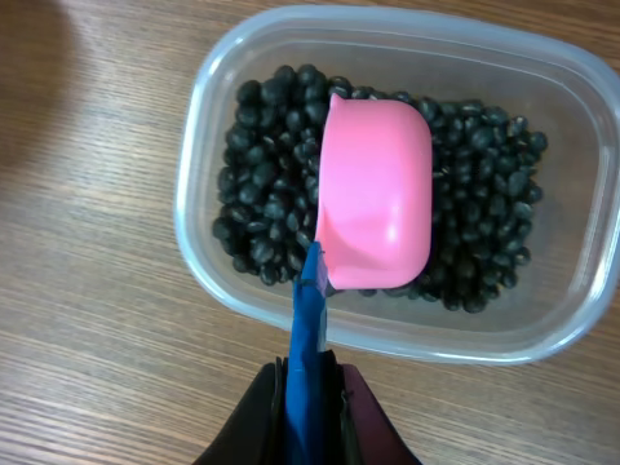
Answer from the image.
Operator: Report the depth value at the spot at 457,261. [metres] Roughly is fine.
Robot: 0.19m.
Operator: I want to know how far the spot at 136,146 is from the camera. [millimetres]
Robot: 231mm.
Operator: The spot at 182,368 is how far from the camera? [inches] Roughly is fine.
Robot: 9in.
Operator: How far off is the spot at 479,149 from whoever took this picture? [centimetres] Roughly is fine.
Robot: 18cm.
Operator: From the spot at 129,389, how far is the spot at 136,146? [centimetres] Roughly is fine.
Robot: 14cm.
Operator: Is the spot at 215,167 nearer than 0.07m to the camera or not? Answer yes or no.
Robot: No.
